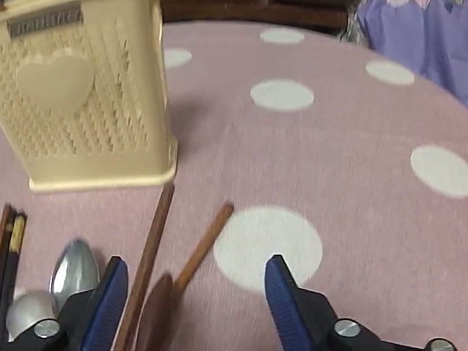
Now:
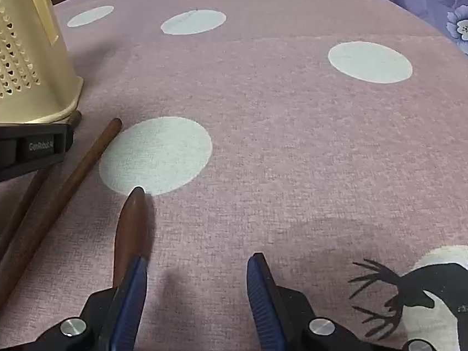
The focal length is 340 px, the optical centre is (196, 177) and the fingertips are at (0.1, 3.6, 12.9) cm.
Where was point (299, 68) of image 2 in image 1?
[388, 172]
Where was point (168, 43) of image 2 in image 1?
[263, 118]
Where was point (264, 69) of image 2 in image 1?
[358, 168]
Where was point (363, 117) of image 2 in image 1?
[440, 231]
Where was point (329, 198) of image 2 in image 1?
[415, 307]
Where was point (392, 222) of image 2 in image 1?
[457, 329]
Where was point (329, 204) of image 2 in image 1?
[415, 312]
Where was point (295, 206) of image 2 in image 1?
[391, 313]
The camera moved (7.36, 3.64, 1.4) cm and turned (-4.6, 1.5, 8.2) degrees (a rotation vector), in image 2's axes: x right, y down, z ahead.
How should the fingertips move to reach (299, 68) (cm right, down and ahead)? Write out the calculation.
Match in image 1: (388, 172)
Lens distortion: too large to triangulate
Estimated depth ~ 24.5 cm
Right of the camera ~ 8.0 cm
Down from the camera ~ -8.5 cm
From the fingertips = (right, down, depth) - fingertips = (8.0, -8.5, 24.5) - (0.1, 3.6, 12.9) = (7.9, -12.1, 11.6) cm
Between the fingers? no
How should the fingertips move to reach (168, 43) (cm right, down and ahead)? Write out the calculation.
Match in image 1: (263, 118)
Lens distortion: small
With the camera's turn undone = (263, 118) rotated by (4.6, -1.5, -8.2) degrees = (244, 81)
Parallax in x = 244 - 168 = 76 px
Pixels from centre = 244 - 196 = 48 px
Depth = (focal length * move right - pixels from centre * move ahead) / parallax = (340 * 7.36 - 48 * 1.4) / 76 = (2502.4 - 67.2) / 76 = 2435.2 / 76 = 32.0 cm
Right of the camera ~ -2.7 cm
Down from the camera ~ -13.4 cm
From the fingertips = (right, down, depth) - fingertips = (-2.7, -13.4, 32.0) - (0.1, 3.6, 12.9) = (-2.8, -17.0, 19.1) cm
Between the fingers? no
